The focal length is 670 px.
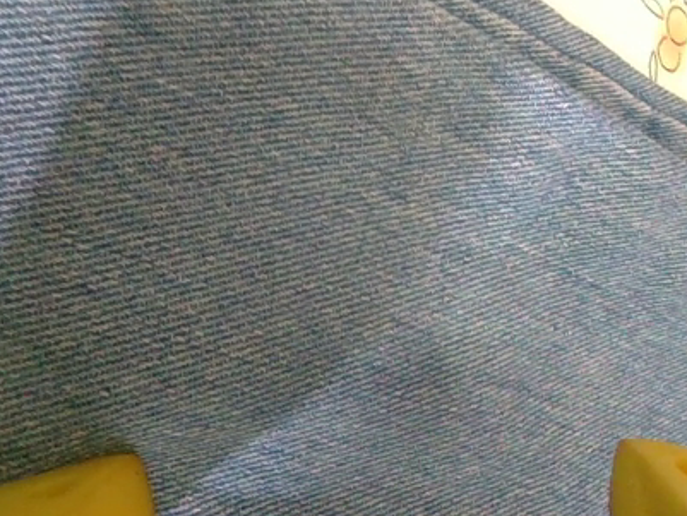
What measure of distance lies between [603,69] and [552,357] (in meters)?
0.064

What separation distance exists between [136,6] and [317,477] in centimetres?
7.9

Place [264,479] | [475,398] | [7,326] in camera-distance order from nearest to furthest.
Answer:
[7,326] → [264,479] → [475,398]

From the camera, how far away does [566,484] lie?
0.470ft

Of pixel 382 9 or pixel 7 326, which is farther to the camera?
pixel 382 9

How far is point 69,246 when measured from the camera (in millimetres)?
91

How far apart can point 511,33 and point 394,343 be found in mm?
65

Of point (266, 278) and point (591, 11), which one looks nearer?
point (266, 278)

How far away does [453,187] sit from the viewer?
125 millimetres

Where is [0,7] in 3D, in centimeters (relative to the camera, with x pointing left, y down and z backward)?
(4.4, -3.2, -8.4)

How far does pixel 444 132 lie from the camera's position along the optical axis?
0.403 feet

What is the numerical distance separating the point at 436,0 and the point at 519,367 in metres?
0.073

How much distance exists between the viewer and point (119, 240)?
0.308 ft

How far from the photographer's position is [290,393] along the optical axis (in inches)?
4.30

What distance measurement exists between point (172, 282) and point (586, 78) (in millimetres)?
98

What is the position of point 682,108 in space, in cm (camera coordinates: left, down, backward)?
(-8.2, -3.6, -15.8)

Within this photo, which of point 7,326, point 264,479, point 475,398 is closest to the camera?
point 7,326

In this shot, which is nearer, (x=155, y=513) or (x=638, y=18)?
(x=155, y=513)

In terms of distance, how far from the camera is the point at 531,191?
0.135 m

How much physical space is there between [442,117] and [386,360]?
0.046 metres

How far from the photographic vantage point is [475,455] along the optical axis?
0.427 ft

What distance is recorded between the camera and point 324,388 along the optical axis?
112 mm

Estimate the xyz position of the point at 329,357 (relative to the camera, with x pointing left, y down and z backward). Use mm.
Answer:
(2, 17, -113)
